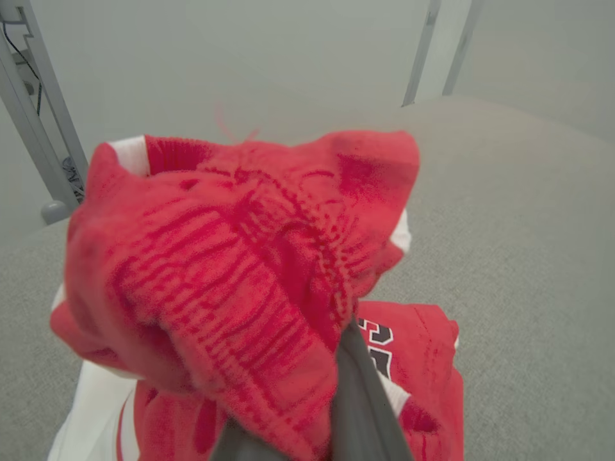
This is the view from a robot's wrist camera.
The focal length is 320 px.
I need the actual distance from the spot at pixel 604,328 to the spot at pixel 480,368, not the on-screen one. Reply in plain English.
The spot at pixel 604,328 and the spot at pixel 480,368 are 12.4 cm apart.
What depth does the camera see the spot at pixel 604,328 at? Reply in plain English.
Looking through the camera, the spot at pixel 604,328 is about 22.9 cm away.
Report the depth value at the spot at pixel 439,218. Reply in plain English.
From the lens, the spot at pixel 439,218 is about 30.3 cm away.
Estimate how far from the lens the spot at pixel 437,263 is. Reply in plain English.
The depth of the spot at pixel 437,263 is 25.8 cm.
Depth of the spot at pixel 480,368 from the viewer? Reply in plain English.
The camera is separated from the spot at pixel 480,368 by 19.1 cm.
